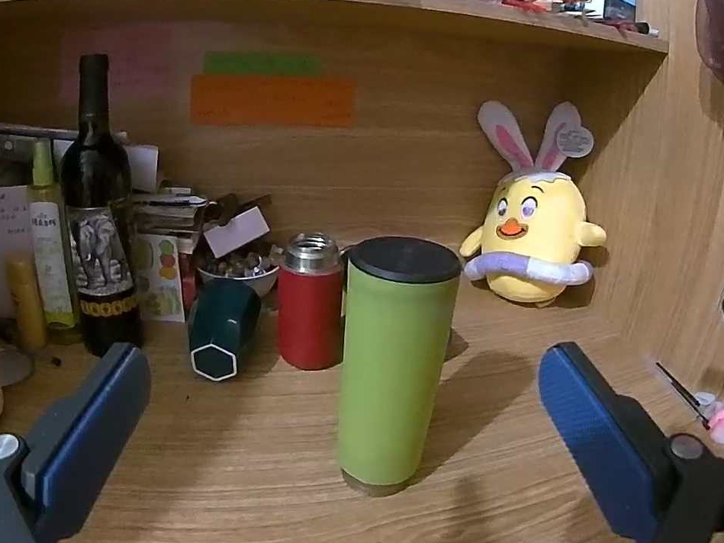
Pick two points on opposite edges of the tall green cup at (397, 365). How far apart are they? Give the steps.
Real size ≈ 6.0 cm
Endpoints: (342, 362), (441, 369)
Size in the image = √((441 - 342)² + (369 - 362)²) = 99 px
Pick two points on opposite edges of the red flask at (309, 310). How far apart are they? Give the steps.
Real size ≈ 13.5 cm
Endpoints: (309, 369), (311, 233)
Size in the image = √((311 - 309)² + (369 - 233)²) = 136 px
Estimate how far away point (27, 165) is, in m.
0.40
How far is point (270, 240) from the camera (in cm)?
63.3
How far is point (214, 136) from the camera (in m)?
0.58
